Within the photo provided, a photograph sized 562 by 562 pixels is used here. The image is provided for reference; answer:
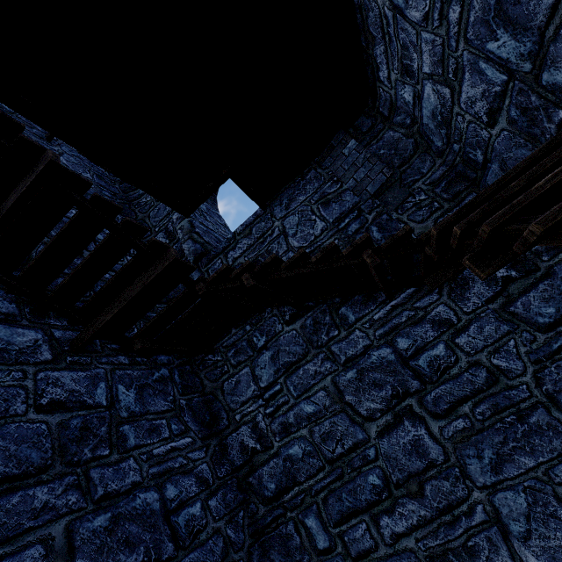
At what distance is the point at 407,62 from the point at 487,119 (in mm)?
1369

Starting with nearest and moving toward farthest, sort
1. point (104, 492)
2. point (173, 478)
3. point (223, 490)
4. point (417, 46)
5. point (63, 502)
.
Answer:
point (63, 502) → point (104, 492) → point (417, 46) → point (173, 478) → point (223, 490)

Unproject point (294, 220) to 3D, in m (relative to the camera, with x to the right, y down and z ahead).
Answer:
(0.27, -1.19, 5.58)

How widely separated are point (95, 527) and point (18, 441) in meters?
1.18

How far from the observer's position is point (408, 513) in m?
3.65

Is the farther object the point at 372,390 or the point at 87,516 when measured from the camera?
the point at 372,390

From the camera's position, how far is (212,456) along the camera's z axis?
4664mm

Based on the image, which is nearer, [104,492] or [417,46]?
[104,492]

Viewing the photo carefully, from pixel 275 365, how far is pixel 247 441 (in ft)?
4.45

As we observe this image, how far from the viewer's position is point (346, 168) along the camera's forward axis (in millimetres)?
5309

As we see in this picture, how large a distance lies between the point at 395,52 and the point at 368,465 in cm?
579

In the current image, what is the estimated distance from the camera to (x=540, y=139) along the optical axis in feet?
9.62

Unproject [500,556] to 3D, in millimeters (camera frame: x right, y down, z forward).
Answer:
(2498, 3127, 3191)

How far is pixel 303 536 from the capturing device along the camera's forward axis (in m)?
4.10

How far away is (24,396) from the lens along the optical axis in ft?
10.3

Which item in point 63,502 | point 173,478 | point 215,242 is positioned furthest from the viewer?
point 215,242

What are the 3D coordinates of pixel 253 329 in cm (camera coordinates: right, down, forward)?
(-53, 93, 536)

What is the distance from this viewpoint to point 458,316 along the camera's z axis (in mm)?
3963

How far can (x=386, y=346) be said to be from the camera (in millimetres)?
4266

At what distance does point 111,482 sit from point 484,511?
441 centimetres

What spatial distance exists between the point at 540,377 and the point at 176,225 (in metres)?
7.03

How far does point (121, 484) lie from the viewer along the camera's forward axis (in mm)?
3354
